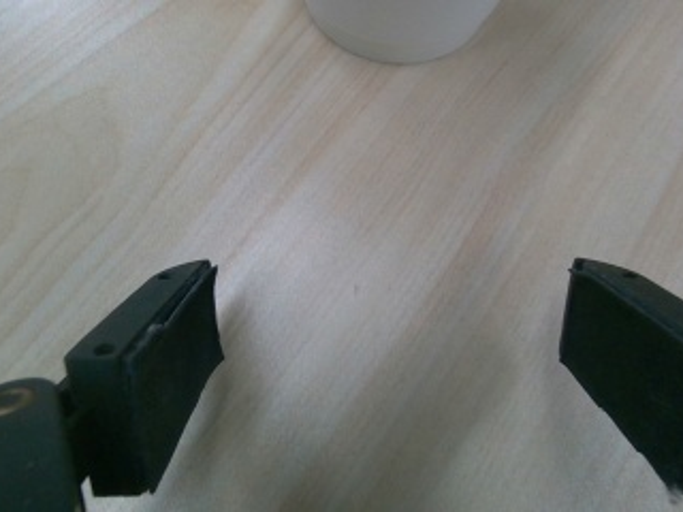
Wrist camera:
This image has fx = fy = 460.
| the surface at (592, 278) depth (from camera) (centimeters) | 8.4 |
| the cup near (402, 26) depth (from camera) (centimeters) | 13.1 |
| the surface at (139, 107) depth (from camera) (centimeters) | 13.5 |
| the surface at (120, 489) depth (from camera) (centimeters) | 6.5 |
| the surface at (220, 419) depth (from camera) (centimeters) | 11.0 |
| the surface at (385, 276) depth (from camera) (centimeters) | 12.3 |
